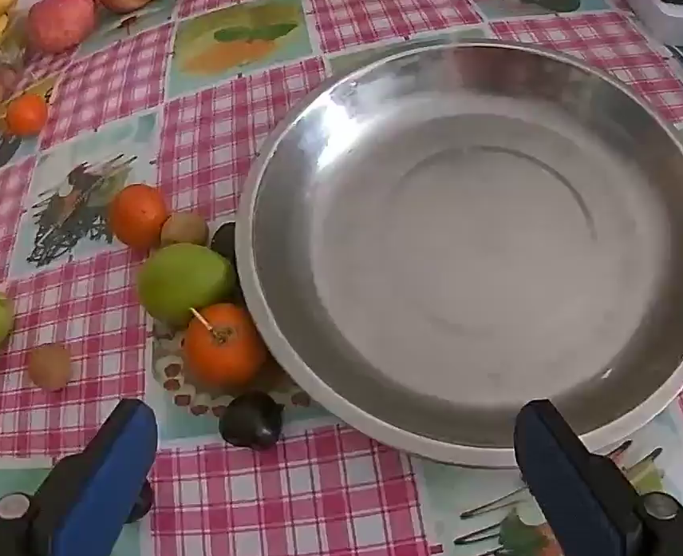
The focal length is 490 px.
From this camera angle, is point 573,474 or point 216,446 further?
point 216,446

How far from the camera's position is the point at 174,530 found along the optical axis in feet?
0.62

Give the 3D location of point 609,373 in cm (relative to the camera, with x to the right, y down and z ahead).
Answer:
(11.6, 4.1, 18.6)

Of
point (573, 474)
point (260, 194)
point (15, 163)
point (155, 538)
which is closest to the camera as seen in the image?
point (573, 474)

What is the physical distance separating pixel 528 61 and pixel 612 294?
0.14m

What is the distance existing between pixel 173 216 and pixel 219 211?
0.03m

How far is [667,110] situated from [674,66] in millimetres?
55

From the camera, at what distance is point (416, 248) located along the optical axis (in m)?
0.24

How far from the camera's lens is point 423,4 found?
0.33m

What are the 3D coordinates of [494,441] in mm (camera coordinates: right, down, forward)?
(55, 59, 164)

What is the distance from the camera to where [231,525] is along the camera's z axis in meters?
0.19

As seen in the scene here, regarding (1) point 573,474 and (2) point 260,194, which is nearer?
(1) point 573,474

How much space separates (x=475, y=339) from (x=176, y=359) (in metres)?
0.14

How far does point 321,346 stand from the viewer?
0.672 ft

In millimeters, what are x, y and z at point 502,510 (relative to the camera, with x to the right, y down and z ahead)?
(63, 91, 169)

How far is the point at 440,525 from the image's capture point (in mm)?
171

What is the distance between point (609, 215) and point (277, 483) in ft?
0.68

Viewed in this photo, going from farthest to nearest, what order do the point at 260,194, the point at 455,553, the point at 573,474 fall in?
1. the point at 260,194
2. the point at 455,553
3. the point at 573,474

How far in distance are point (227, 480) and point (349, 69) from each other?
222 mm

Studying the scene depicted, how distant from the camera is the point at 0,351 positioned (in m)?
0.25

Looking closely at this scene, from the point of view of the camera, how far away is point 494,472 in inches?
7.00

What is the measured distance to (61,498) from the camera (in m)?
0.07

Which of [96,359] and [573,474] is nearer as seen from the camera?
[573,474]
